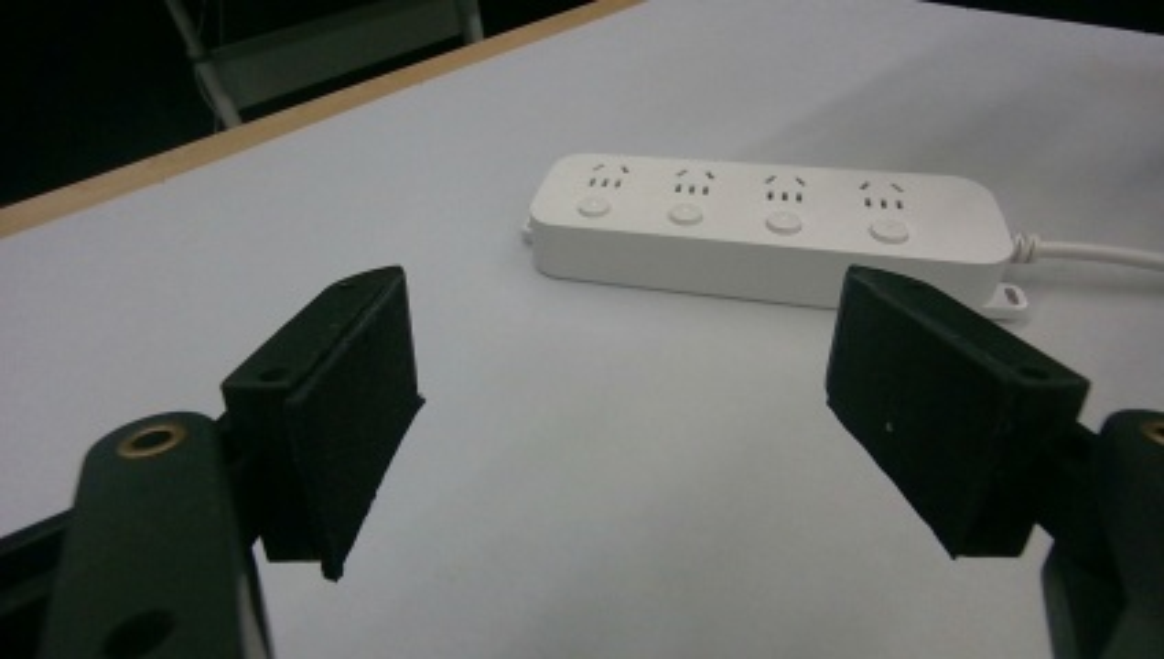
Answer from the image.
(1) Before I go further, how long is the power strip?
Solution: 20.1 centimeters
